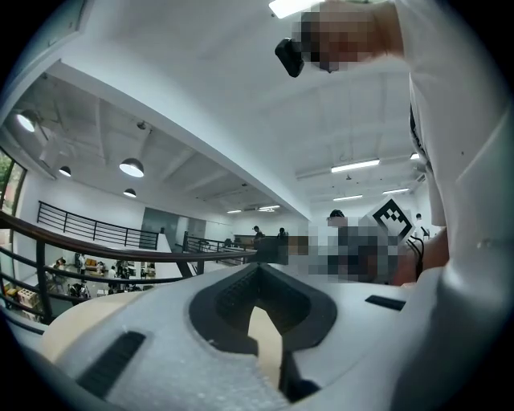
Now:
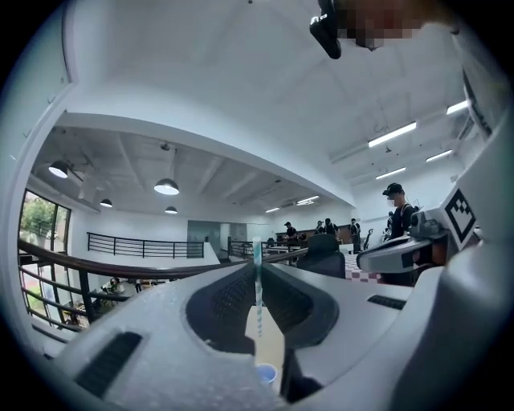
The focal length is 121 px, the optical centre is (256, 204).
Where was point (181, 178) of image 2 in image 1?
[148, 161]
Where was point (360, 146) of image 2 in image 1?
[324, 169]
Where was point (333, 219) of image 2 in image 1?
[288, 229]
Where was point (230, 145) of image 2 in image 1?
[206, 143]
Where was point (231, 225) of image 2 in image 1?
[190, 220]
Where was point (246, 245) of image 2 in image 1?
[202, 242]
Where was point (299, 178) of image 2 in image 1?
[263, 186]
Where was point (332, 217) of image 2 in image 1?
[287, 227]
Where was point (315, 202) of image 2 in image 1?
[275, 211]
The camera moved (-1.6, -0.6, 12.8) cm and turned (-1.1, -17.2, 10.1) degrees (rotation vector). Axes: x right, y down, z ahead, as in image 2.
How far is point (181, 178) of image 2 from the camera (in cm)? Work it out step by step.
In image 1: (148, 161)
Lens distortion: too large to triangulate
Depth by eye ≈ 460.6 cm
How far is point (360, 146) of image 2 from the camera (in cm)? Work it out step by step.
In image 1: (324, 169)
Lens distortion: too large to triangulate
Depth by eye ≈ 290.3 cm
